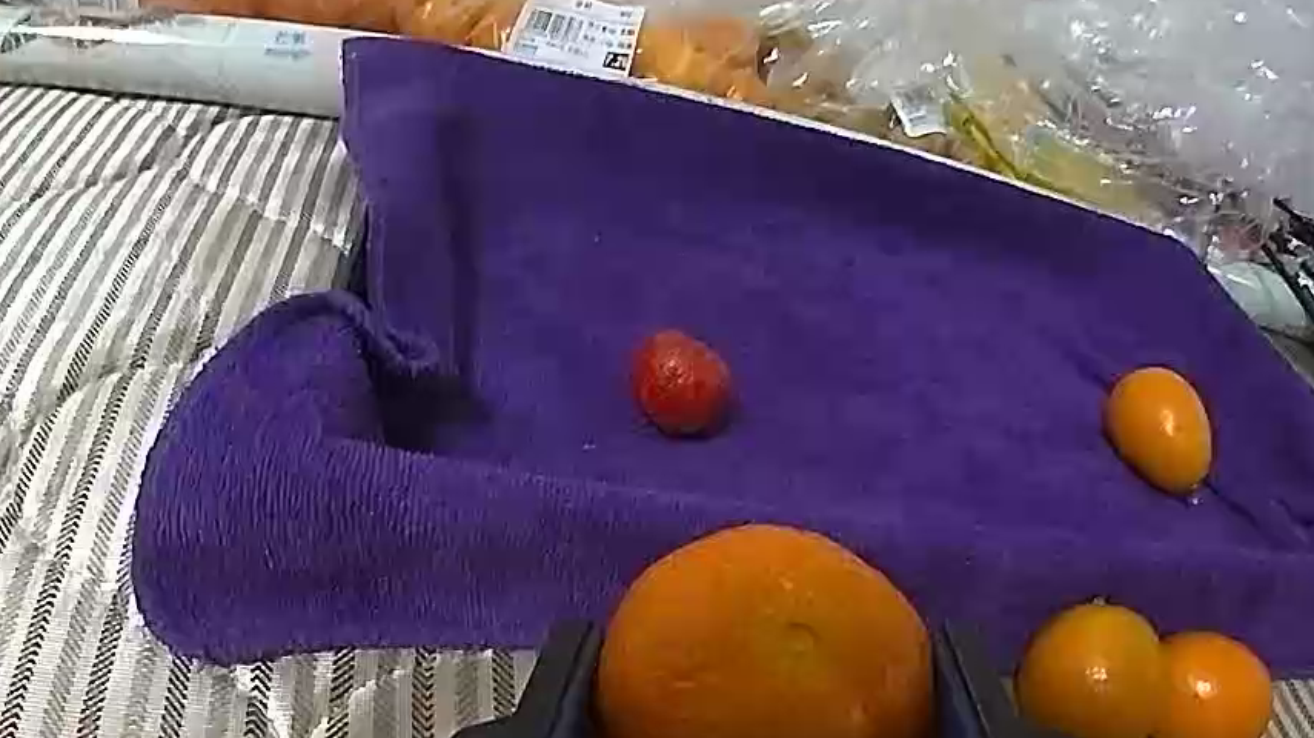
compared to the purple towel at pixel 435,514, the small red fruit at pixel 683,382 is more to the right in this shot.
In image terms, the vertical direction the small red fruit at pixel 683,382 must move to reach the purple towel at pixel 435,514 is down.
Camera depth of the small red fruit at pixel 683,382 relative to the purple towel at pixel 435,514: farther.
